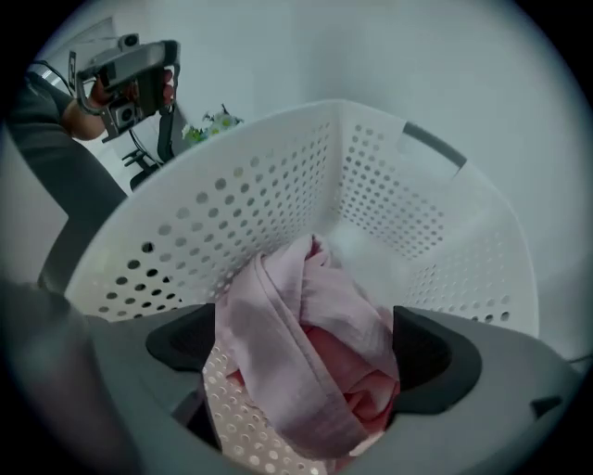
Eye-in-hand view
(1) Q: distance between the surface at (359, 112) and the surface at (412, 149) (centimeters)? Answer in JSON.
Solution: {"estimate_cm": 8.2}
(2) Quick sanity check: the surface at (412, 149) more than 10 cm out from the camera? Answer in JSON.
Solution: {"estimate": true}
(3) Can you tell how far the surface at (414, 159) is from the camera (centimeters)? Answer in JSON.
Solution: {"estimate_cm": 13.5}
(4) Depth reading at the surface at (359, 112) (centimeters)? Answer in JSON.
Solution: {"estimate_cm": 13.4}
